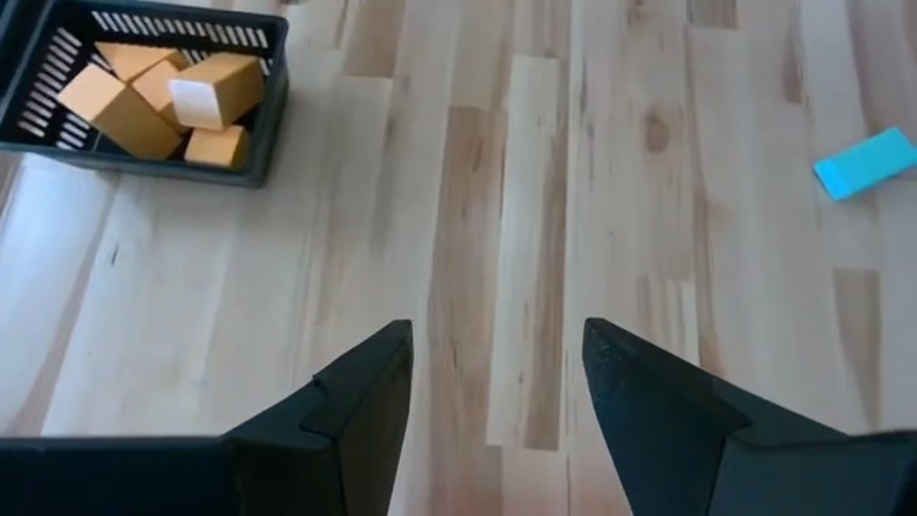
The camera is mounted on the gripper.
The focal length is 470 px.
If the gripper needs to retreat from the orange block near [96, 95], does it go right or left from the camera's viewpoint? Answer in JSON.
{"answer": "right"}
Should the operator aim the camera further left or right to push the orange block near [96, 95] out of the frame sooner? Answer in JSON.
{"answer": "right"}
